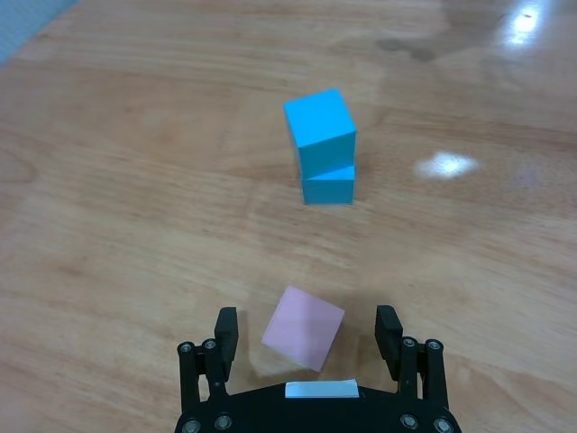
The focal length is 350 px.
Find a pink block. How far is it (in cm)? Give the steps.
Pixel: (304, 327)
Edges: (288, 358), (319, 298)
Size in pixels = √((319 − 288)² + (358 − 298)²) = 68 px
True size ≈ 3.1 cm
Depth = focal length × true size / size in pixels = 350 × 3.1 / 68 = 16.0 cm
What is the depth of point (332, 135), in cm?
17.2
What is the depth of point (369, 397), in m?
0.101
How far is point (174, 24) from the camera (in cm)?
31.5
